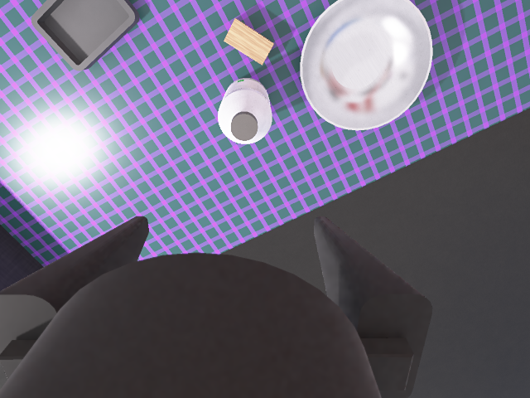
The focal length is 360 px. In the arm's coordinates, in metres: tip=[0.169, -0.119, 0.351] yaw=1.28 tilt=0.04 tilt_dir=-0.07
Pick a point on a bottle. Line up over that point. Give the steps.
Bottle: pixel (245, 111)
Going straight down, the gripper lands at: (245, 101)
Gap right in the picture ≈ 0.000 m
Gap up in the picture ≈ -0.008 m
Picture right, in the arm's axes = (cos(yaw), sin(yaw)) = (cos(1.28), sin(1.28)) = (0.287, 0.958)
Picture up, in the arm's axes = (-sin(yaw), cos(yaw)) = (-0.958, 0.287)
Move = gap right * picture right + gap up * picture up = 0.000 * (0.287, 0.958) + (-0.008) * (-0.958, 0.287) = (0.008, -0.002) m
Target = tip + move = (0.169, -0.119) + (0.008, -0.002) = (0.177, -0.121) m
Length of the move = sqrt(0.008^2 + (-0.002)^2) = 0.008 m
Already lined up (within 0.02 m)? 0.008 < 0.02, so yes
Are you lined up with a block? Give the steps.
Block: pixel (248, 41)
Going straight down, the gripper lands at: (245, 101)
Gap right in the picture ≈ 0.003 m
Gap up in the picture ≈ 0.058 m
Picture right, in the arm's axes = (cos(yaw), sin(yaw)) = (cos(1.28), sin(1.28)) = (0.287, 0.958)
Picture up, in the arm's axes = (-sin(yaw), cos(yaw)) = (-0.958, 0.287)
Move = gap right * picture right + gap up * picture up = 0.003 * (0.287, 0.958) + 0.058 * (-0.958, 0.287) = (-0.055, 0.020) m
Target = tip + move = (0.169, -0.119) + (-0.055, 0.020) = (0.114, -0.099) m
Length of the move = sqrt((-0.055)^2 + 0.020^2) = 0.059 m
Lined up (within 0.02 m)? 0.059 >= 0.02, so no
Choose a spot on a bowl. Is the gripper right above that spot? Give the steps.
Bowl: pixel (366, 61)
Going straight down, the gripper lands at: (245, 101)
Gap right in the picture ≈ 0.167 m
Gap up in the picture ≈ 0.033 m
Picture right, in the arm's axes = (cos(yaw), sin(yaw)) = (cos(1.28), sin(1.28)) = (0.287, 0.958)
Picture up, in the arm's axes = (-sin(yaw), cos(yaw)) = (-0.958, 0.287)
Move = gap right * picture right + gap up * picture up = 0.167 * (0.287, 0.958) + 0.033 * (-0.958, 0.287) = (0.016, 0.169) m
Target = tip + move = (0.169, -0.119) + (0.016, 0.169) = (0.185, 0.050) m
Length of the move = sqrt(0.016^2 + 0.169^2) = 0.170 m
Lined up (within 0.02 m)? 0.170 >= 0.02, so no
